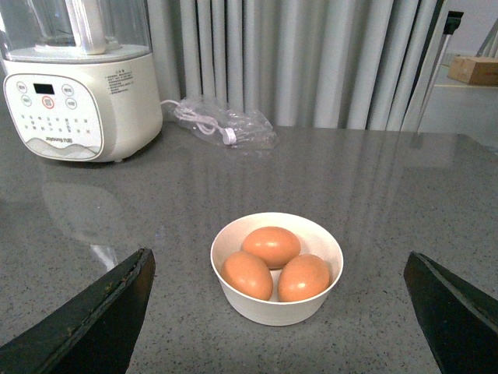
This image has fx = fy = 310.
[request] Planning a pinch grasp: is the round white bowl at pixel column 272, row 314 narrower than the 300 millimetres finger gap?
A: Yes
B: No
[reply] A
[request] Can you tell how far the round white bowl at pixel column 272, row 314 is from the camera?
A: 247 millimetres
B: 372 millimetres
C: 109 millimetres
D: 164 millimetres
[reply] A
